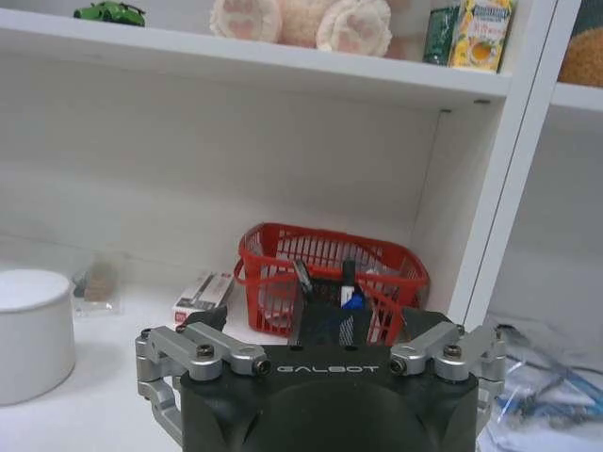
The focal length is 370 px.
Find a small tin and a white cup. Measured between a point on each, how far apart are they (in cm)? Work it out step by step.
Small tin: at (480, 33), depth: about 34.3 cm
White cup: at (35, 324), depth: about 32.1 cm
Difference in the image plane: about 48.6 cm
Depth difference = 34.3 - 32.1 = 2.2 cm
Total distance = sqrt(difference in the image plane^2 + depth difference^2) = sqrt(48.6^2 + 2.2^2) = 48.6 cm
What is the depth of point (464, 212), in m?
0.387
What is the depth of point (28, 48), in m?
0.508
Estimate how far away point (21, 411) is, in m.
0.320
